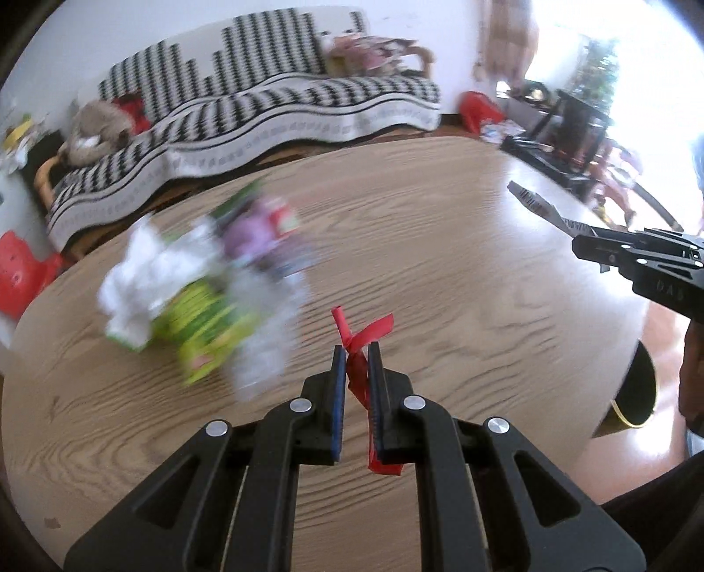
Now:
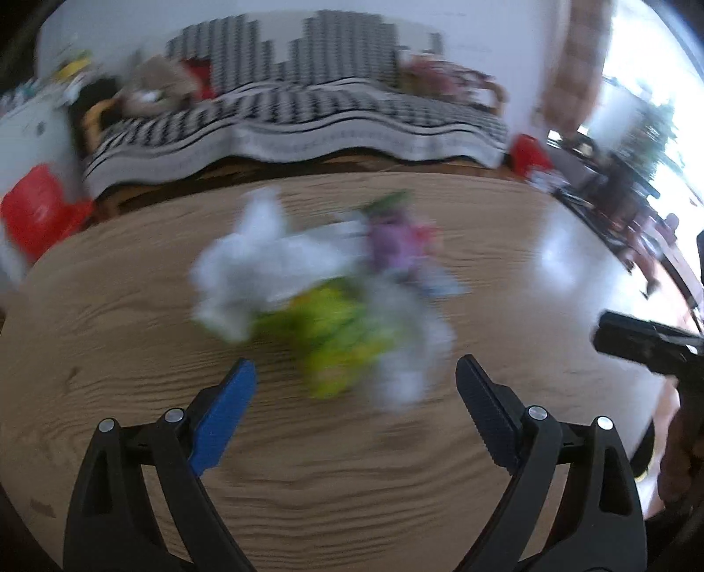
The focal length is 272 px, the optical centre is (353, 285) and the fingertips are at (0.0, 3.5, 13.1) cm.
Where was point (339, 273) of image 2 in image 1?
[201, 273]
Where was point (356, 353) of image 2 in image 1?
[218, 340]
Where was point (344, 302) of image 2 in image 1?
[204, 297]
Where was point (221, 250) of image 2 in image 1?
[114, 277]
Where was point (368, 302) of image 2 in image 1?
[225, 292]
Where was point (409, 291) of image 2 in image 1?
[262, 274]
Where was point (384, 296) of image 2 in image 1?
[238, 284]
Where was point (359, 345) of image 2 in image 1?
[219, 333]
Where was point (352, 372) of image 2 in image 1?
[217, 359]
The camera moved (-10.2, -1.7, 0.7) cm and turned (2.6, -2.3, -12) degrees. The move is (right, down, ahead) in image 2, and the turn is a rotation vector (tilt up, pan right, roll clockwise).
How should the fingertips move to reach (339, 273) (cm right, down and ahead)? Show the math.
Match in image 1: (201, 273)
Lens distortion: too large to triangulate
Depth ≈ 20.0 cm
Right of the camera = (x - centre x) * depth / focal length = (339 - 353) * 20.0 / 272 = -1.0 cm
Down from the camera = (y - centre y) * depth / focal length = (273 - 285) * 20.0 / 272 = -0.9 cm
From the fingertips = (right, down, depth) - fingertips = (-1.0, -0.9, 20.0) - (0.0, 3.5, 13.1) = (-1.0, -4.4, 6.9) cm
Between the fingers? no
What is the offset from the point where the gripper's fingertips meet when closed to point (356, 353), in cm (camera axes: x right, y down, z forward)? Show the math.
Match in image 1: (218, 340)
Lens distortion: too large to triangulate
Depth ≈ 17.5 cm
Right of the camera = (x - centre x) * depth / focal length = (356 - 353) * 17.5 / 272 = 0.2 cm
Down from the camera = (y - centre y) * depth / focal length = (353 - 285) * 17.5 / 272 = 4.4 cm
From the fingertips = (right, down, depth) - fingertips = (0.2, 4.4, 17.5) - (0.0, 3.5, 13.1) = (0.2, 0.9, 4.4) cm
Between the fingers? no
